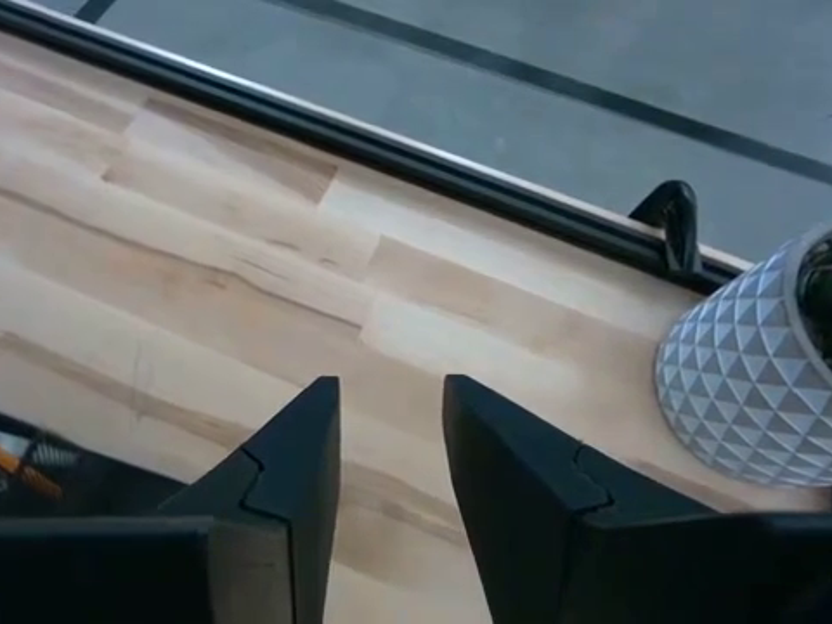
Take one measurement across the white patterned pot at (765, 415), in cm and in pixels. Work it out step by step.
True size ~ 12.3 cm
Edges: (734, 280), (807, 484)
Size in pixels = sqrt((807 - 734)**2 + (484 - 280)**2) = 217 px
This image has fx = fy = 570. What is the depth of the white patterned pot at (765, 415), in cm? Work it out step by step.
Depth = focal length * true size / size in pixels = 570 * 12.3 / 217 = 32.3 cm
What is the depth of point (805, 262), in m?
0.288
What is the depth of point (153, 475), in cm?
34.7
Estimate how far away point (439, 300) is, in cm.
40.9
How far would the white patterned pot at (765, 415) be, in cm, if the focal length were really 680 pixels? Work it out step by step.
Depth = focal length * true size / size in pixels = 680 * 12.3 / 217 = 38.5 cm
